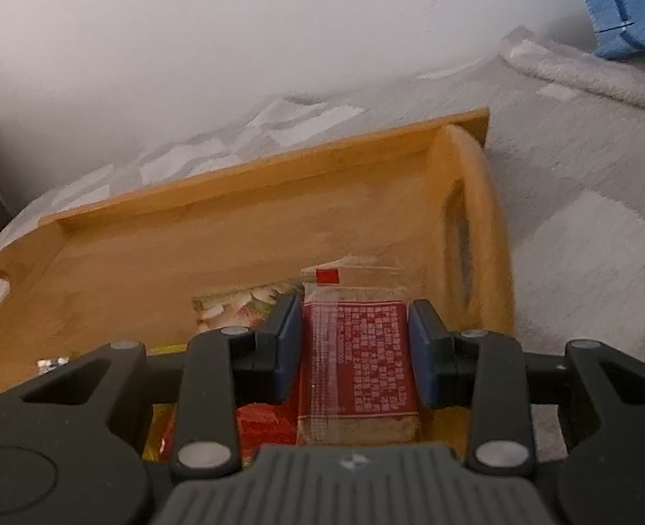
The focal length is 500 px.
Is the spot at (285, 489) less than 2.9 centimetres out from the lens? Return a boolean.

false

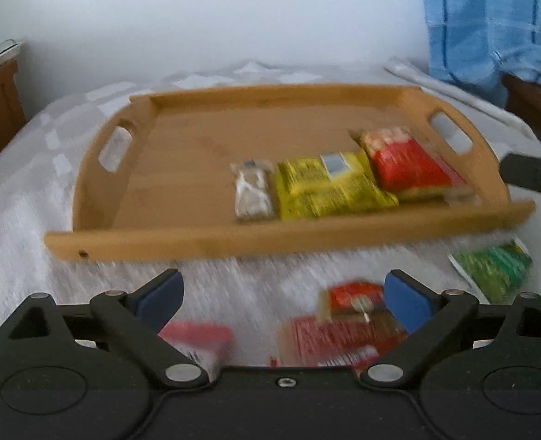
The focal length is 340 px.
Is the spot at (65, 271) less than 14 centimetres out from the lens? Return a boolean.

false

